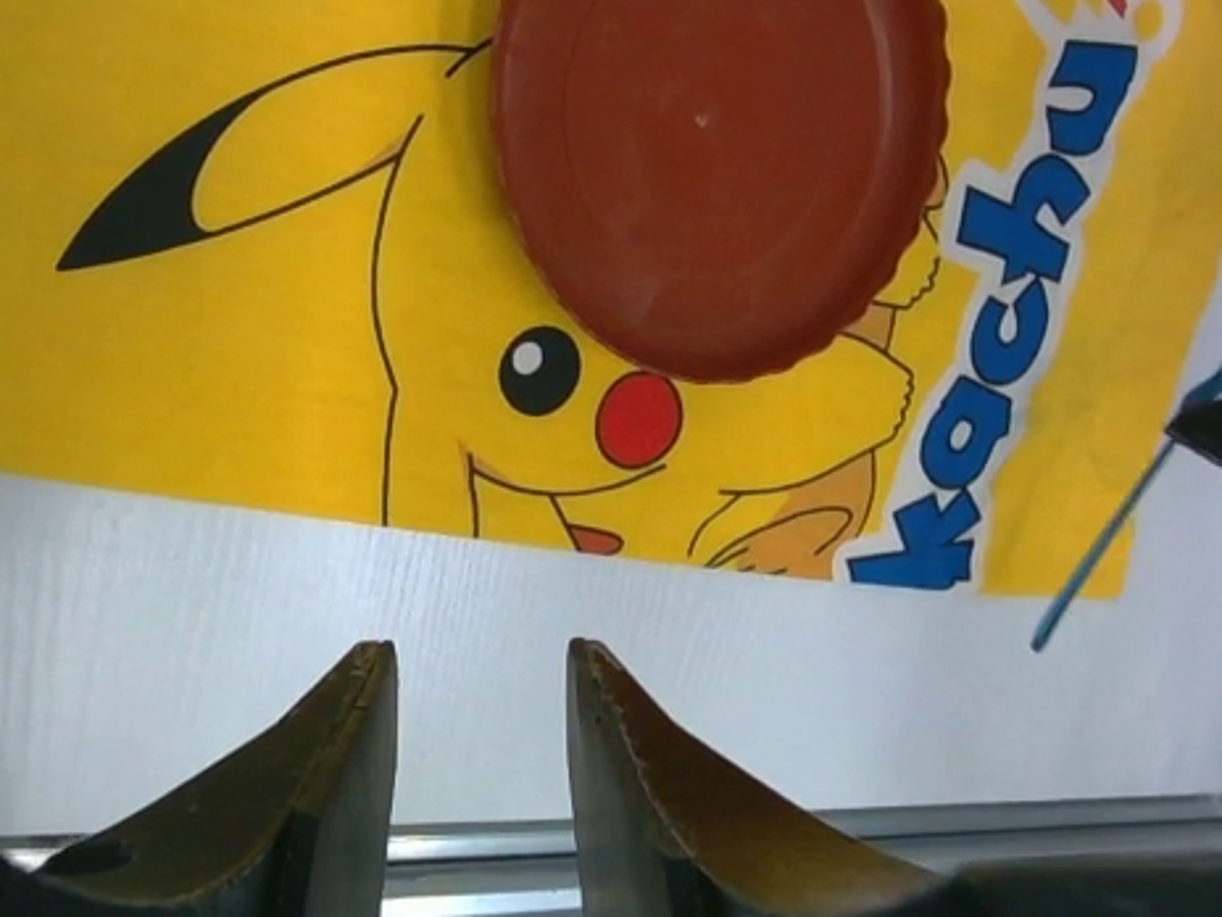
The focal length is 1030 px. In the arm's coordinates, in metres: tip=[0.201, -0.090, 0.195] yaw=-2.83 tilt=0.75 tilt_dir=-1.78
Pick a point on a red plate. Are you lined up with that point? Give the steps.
Red plate: at (725, 72)
Going straight down, the gripper lands at: (233, 467)
Gap right in the picture ≈ 0.167 m
Gap up in the picture ≈ 0.120 m
Picture right, in the arm's axes = (cos(yaw), sin(yaw)) = (cos(-2.83), sin(-2.83)) = (-0.952, -0.307)
Picture up, in the arm's axes = (-sin(yaw), cos(yaw)) = (0.307, -0.952)
Move = gap right × picture right + gap up × picture up = 0.167 × (-0.952, -0.307) + 0.120 × (0.307, -0.952) = (-0.122, -0.166) m
Target = tip + move = (0.201, -0.090) + (-0.122, -0.166) = (0.079, -0.256) m
Length of the move = √((-0.122)² + (-0.166)²) = 0.206 m
Lined up (within 0.02 m)? 0.206 ≥ 0.02, so no
